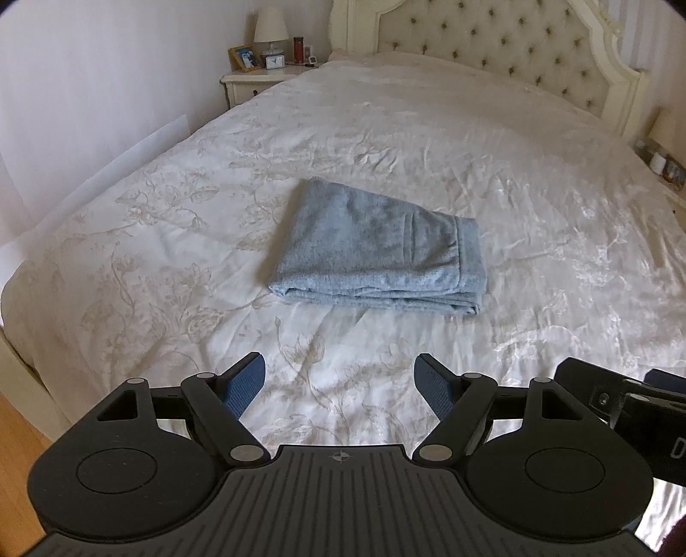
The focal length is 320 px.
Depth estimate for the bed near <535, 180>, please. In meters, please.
The range from the camera to the bed near <535, 180> is 0.630m.
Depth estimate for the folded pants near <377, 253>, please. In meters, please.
The range from the camera to the folded pants near <377, 253> is 0.432m.
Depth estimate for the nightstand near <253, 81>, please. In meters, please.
The range from the camera to the nightstand near <253, 81> is 1.465m.
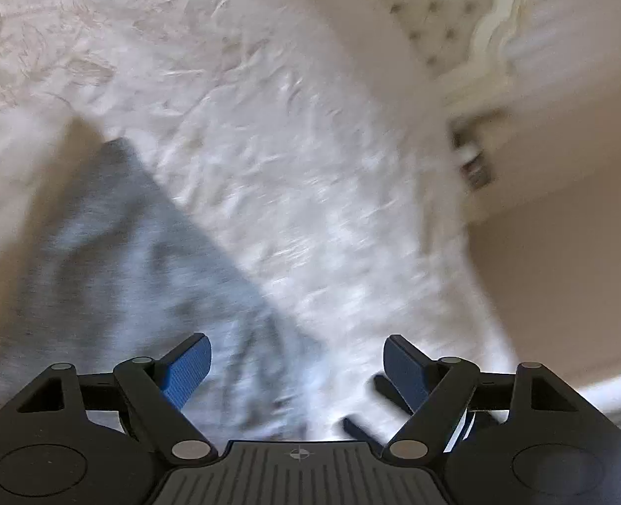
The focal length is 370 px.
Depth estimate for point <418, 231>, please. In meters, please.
The range from the camera to point <418, 231> is 0.813m.
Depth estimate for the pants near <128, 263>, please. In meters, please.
The range from the camera to the pants near <128, 263> is 0.255m.
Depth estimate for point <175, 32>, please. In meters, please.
The range from the camera to point <175, 32> is 0.402m.
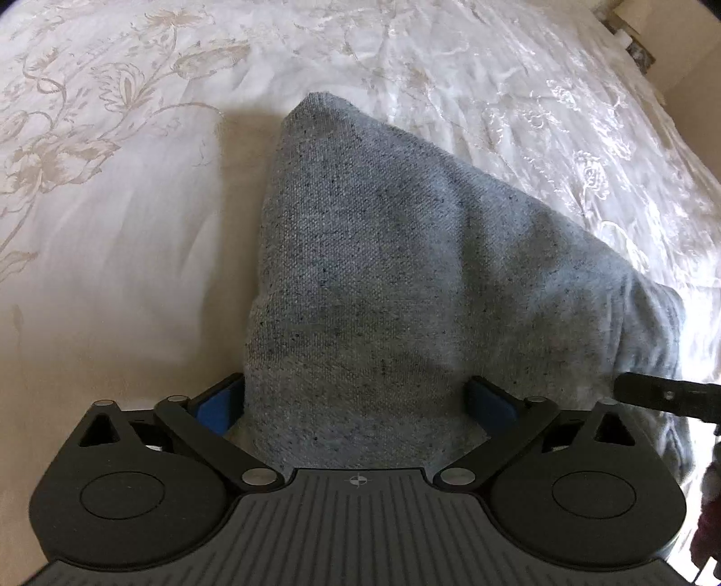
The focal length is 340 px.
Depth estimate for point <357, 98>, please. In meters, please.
The range from the camera to point <357, 98> is 0.179m.
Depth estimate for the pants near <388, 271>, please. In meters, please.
The range from the camera to the pants near <388, 271> is 0.123m.
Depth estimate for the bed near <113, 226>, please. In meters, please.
The range from the camera to the bed near <113, 226> is 0.121m.
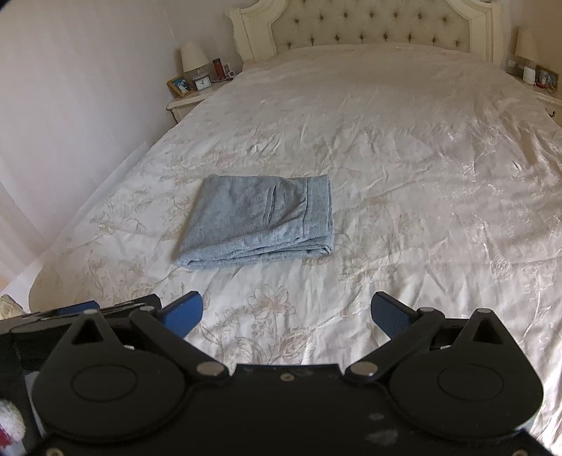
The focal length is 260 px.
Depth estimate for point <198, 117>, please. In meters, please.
The range from the camera to point <198, 117> is 1.036m.
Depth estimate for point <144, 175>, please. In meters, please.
The range from the camera to point <144, 175> is 0.790m.
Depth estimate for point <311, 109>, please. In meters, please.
The range from the camera to point <311, 109> is 0.803m.
